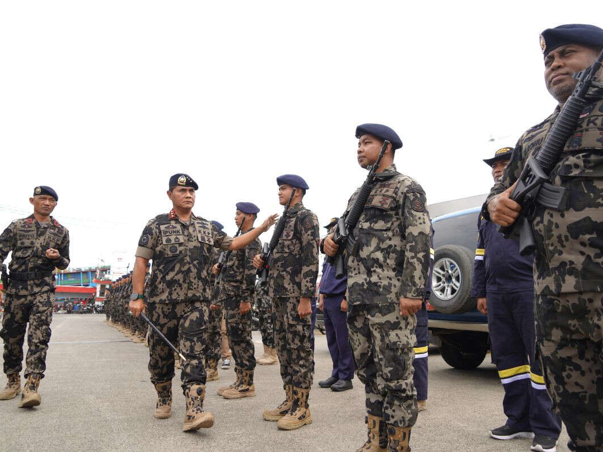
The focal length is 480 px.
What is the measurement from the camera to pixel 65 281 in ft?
251

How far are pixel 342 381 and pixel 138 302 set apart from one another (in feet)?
9.49

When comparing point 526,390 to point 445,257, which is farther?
point 445,257

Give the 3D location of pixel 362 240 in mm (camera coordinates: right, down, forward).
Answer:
(437, 103, 3412)

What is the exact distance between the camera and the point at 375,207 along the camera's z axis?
3.40m

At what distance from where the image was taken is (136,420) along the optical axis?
4.48 meters

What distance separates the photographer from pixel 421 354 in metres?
4.75

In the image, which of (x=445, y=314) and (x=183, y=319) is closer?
(x=183, y=319)

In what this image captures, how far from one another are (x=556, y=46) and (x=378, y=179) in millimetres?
1543

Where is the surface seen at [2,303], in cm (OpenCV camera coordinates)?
(-351, 91, 570)

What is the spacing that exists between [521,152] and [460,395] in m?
3.78

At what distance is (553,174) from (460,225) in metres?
4.32

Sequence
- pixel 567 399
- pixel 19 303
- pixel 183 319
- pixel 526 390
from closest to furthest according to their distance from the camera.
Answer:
pixel 567 399, pixel 526 390, pixel 183 319, pixel 19 303

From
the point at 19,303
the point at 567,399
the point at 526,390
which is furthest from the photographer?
the point at 19,303

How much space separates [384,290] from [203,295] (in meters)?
2.09

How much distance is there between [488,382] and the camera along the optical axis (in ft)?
20.2

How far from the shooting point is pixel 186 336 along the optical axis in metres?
4.36

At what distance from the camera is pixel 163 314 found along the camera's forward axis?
4.55 metres

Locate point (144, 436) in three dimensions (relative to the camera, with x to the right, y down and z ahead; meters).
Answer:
(-1.28, 1.71, 3.93)

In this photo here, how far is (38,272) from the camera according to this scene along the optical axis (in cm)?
562

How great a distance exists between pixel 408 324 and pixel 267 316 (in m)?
6.60

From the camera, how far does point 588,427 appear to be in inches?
74.0
